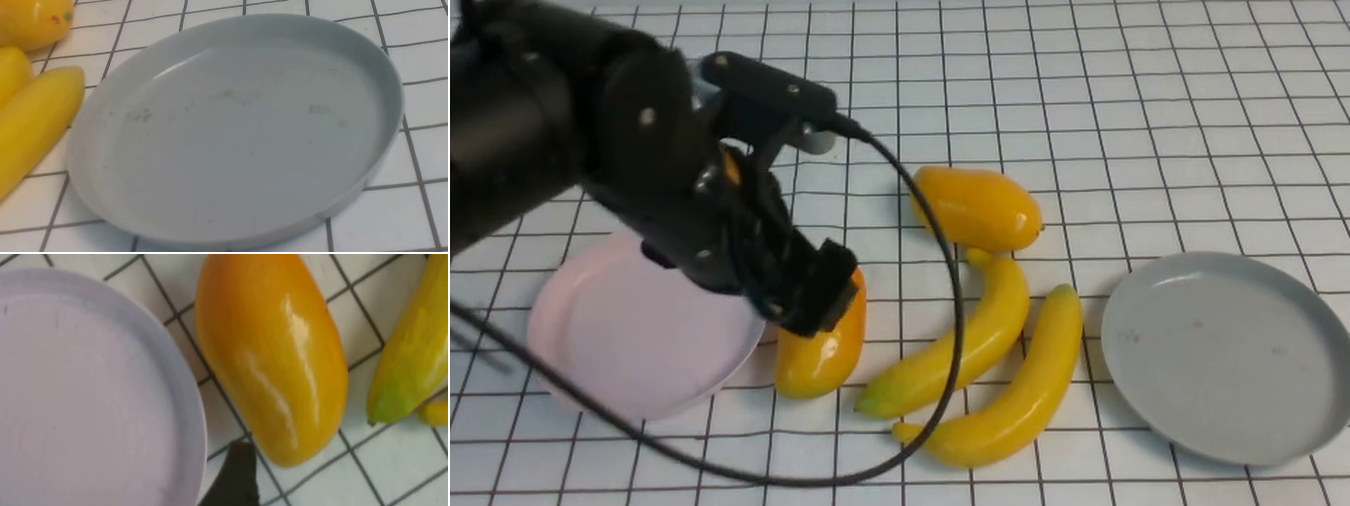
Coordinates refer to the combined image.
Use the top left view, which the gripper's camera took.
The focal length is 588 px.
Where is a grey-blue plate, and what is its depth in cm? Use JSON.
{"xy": [232, 130], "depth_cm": 35.4}
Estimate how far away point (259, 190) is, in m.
0.315
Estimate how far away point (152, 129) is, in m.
0.365
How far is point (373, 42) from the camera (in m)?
0.379
